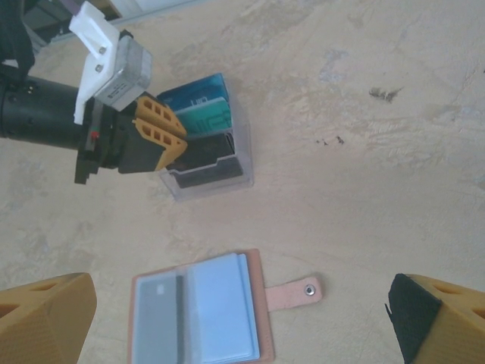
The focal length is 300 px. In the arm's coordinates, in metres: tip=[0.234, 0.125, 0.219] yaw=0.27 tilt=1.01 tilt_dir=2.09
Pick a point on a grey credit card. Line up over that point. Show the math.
Grey credit card: pixel (156, 319)
Going straight down, the gripper lands at: (327, 323)
Offset right in the picture ≈ -0.178 m
Offset up in the picture ≈ 0.006 m
Picture right, in the arm's axes = (cos(yaw), sin(yaw)) = (cos(0.27), sin(0.27)) = (0.964, 0.267)
Picture up, in the arm's axes = (-sin(yaw), cos(yaw)) = (-0.267, 0.964)
Move = offset right · picture right + offset up · picture up = -0.178 · (0.964, 0.267) + 0.006 · (-0.267, 0.964) = (-0.173, -0.042) m
New position = tip + move = (0.234, 0.125) + (-0.173, -0.042) = (0.061, 0.083) m
Length of the move = √((-0.173)² + (-0.042)²) = 0.178 m
Lined up to begin with (within 0.02 m)? 0.178 ≥ 0.02, so no
